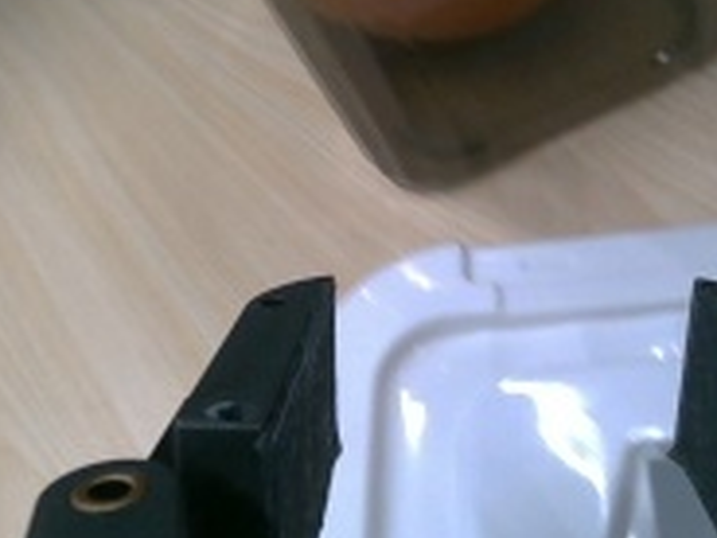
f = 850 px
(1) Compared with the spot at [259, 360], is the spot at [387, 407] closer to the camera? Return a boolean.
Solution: false
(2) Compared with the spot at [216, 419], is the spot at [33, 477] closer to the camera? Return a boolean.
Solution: false
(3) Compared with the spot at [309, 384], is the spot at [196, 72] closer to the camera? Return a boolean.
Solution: false
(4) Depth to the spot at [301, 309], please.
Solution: 95 mm
